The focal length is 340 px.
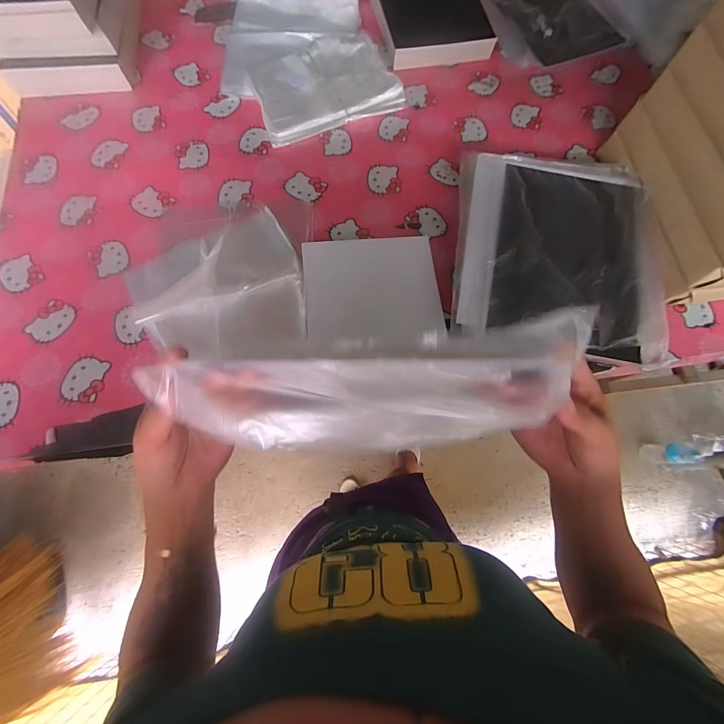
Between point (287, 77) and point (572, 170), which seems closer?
point (572, 170)

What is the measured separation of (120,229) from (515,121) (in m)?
0.942

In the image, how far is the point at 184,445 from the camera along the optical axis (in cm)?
28.8

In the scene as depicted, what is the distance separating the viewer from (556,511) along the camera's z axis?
1.177 ft

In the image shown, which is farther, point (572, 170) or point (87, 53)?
point (87, 53)

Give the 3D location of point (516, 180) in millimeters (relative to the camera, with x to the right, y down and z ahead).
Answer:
(308, -363, 688)

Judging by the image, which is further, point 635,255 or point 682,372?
point 682,372

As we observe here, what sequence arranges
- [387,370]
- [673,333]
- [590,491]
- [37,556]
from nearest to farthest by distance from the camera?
[387,370]
[590,491]
[673,333]
[37,556]

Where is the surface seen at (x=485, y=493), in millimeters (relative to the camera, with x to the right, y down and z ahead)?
(518, 552, 1453)

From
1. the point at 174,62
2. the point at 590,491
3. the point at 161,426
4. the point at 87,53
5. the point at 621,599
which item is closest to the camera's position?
the point at 161,426

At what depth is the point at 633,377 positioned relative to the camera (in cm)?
145.7

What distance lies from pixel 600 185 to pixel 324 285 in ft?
1.910

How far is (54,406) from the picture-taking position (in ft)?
1.952

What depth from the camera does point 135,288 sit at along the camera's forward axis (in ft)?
2.230

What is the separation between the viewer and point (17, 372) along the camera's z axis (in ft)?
2.036

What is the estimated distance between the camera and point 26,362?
2.068 feet

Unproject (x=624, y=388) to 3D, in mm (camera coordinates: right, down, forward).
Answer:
(1143, 116, 1500)

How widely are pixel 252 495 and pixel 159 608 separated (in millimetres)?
1161

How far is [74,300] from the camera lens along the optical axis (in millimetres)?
669

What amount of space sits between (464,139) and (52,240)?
3.056ft

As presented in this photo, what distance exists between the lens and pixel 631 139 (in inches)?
27.97

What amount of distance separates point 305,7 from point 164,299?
935 mm

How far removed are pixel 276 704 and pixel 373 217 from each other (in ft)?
2.441
